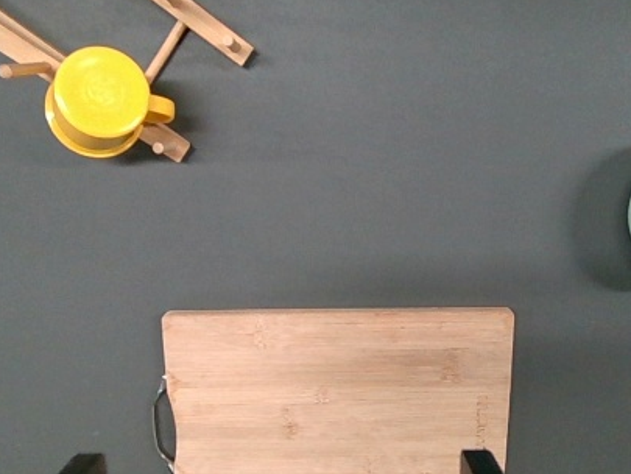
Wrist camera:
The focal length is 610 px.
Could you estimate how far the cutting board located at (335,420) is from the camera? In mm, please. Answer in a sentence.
The range from the camera to the cutting board located at (335,420) is 583 millimeters.

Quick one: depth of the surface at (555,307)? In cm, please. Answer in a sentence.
The surface at (555,307) sits 56.7 centimeters from the camera.

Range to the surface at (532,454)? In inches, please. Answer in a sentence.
The distance between the lens and the surface at (532,454) is 23.4 inches.

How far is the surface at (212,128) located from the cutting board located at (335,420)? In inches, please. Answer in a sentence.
distance from the surface at (212,128) to the cutting board located at (335,420) is roughly 11.8 inches

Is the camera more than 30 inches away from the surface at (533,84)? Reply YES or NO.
NO

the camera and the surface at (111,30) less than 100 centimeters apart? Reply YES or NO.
YES

